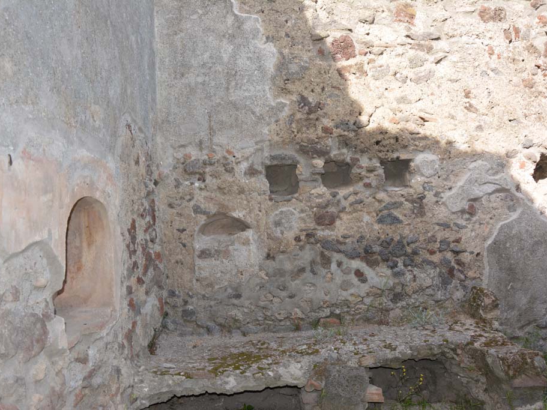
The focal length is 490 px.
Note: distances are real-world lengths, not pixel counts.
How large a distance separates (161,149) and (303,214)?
119 cm

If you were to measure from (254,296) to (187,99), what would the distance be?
1.59 m

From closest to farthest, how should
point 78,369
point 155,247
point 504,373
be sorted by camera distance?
1. point 78,369
2. point 504,373
3. point 155,247

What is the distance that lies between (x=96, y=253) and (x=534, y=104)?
330 centimetres

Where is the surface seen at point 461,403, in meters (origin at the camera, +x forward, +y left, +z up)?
(3.25, -1.24, -1.31)

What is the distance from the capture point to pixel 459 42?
12.2 feet

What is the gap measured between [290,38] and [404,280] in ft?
6.65

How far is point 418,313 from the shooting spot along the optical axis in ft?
12.2

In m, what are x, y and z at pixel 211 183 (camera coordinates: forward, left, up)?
(3.68, 0.47, 0.16)

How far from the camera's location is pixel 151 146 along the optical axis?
3.56 meters

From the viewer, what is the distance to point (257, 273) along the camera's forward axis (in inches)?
144

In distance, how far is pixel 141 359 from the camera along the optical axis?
119 inches

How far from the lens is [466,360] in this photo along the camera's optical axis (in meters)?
3.16

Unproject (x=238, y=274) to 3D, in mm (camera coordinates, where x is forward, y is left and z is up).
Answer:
(3667, 267, -520)

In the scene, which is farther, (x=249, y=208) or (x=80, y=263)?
(x=249, y=208)

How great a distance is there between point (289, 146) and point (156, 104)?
1.06 meters

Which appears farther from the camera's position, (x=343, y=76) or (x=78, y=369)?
(x=343, y=76)

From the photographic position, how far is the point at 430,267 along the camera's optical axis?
3705 mm

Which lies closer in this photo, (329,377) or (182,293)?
(329,377)

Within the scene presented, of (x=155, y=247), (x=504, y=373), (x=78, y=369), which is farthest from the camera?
(x=155, y=247)

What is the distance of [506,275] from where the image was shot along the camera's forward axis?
370cm

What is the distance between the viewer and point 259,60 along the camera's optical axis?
12.2 ft

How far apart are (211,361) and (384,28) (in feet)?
8.91
